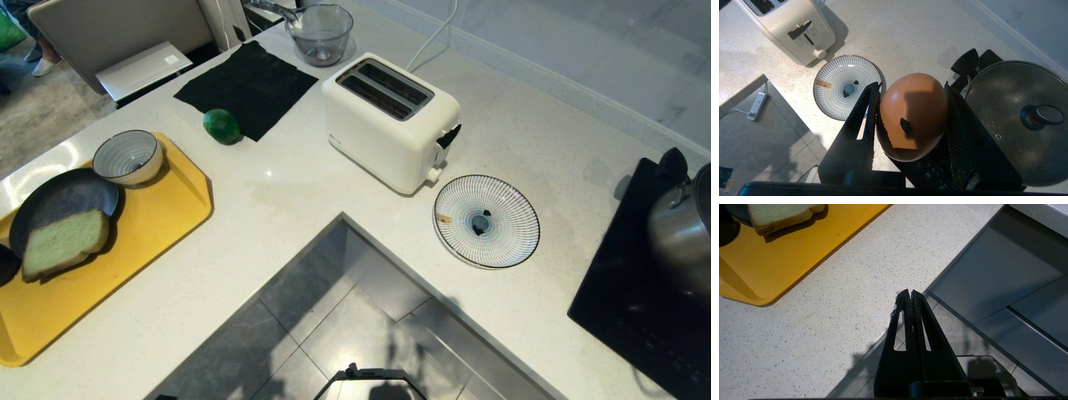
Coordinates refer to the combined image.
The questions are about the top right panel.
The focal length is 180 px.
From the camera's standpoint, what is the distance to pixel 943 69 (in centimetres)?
49.6

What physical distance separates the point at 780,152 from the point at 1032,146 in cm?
136.3

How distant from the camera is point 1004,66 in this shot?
37.3cm

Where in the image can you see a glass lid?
(1016, 120)

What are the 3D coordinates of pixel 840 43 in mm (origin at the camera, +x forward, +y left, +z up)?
(517, 161, 162)

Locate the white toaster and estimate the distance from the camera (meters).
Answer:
[787,26], 0.357 meters

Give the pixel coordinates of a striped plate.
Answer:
[839, 70]

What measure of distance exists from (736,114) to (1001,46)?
64.25 inches

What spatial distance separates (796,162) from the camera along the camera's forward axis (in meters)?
1.161

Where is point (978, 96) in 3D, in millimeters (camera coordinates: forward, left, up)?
(361, -171, 4)

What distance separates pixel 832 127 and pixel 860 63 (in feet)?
0.612

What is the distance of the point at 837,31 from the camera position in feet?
1.722

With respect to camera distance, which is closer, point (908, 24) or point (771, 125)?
point (908, 24)

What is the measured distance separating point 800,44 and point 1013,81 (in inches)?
19.04

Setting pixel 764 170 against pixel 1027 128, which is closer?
pixel 1027 128

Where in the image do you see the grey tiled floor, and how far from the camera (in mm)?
[760, 136], 1201 mm

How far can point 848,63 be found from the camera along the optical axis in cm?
48.3

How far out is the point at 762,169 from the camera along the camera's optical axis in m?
1.148

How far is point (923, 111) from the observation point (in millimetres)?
91

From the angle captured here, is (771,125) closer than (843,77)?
No

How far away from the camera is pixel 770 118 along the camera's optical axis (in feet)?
4.033
